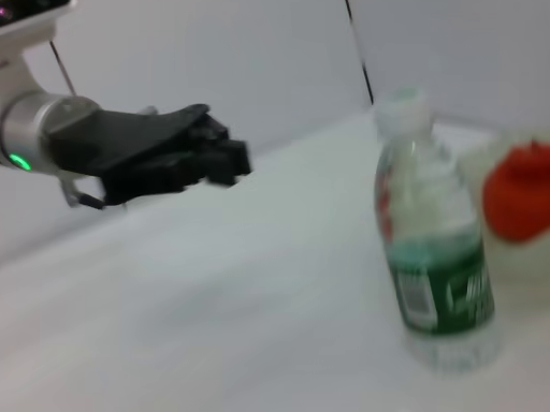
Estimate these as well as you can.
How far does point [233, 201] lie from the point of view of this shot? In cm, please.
78 centimetres
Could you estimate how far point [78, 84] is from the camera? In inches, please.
32 inches
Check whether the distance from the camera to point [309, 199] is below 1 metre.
yes
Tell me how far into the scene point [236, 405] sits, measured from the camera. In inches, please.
17 inches
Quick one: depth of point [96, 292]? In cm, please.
66 centimetres
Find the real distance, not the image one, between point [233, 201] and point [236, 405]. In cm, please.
37 centimetres
